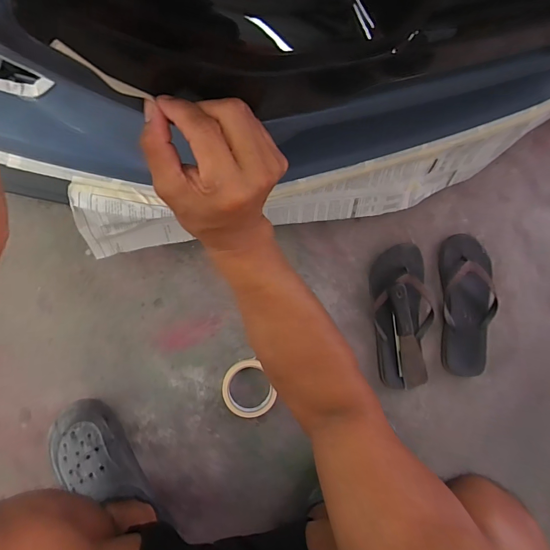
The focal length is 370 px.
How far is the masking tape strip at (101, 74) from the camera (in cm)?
22.3
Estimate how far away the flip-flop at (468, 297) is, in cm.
72.6
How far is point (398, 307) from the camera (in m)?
0.68
